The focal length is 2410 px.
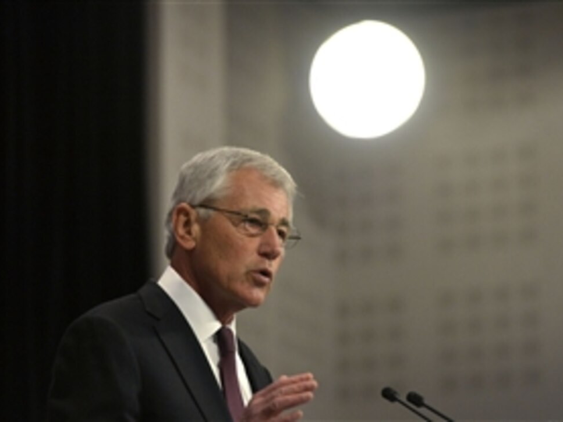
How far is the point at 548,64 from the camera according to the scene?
1422 cm

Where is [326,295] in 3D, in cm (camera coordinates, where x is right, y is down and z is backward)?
(27, 52, -1473)

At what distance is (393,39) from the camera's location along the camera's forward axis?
38.6 ft

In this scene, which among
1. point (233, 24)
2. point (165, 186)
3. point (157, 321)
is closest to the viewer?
point (157, 321)

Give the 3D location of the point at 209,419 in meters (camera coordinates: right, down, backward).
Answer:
(-0.14, 0.41, -4.69)

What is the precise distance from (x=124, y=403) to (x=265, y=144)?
8946 mm

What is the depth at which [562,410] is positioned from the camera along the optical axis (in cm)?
1315

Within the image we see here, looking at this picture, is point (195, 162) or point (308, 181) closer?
point (195, 162)

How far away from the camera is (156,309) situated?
4.98m

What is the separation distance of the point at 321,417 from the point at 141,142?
5.16 m

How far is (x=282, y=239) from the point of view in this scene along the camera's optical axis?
5.30 meters

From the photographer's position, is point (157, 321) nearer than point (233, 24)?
Yes

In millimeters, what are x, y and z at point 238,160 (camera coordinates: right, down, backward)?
(-94, -111, -5285)

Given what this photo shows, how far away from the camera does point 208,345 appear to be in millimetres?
5062

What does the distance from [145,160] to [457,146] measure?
5.56m

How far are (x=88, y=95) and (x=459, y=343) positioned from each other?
5474 mm

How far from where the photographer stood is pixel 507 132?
14252 mm

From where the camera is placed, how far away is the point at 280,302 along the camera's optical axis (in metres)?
13.2

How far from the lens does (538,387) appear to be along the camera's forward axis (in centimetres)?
1339

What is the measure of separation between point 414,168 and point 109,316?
32.9ft

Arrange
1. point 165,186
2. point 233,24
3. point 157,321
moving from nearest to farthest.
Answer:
point 157,321 → point 165,186 → point 233,24

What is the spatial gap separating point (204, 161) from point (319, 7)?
9530mm
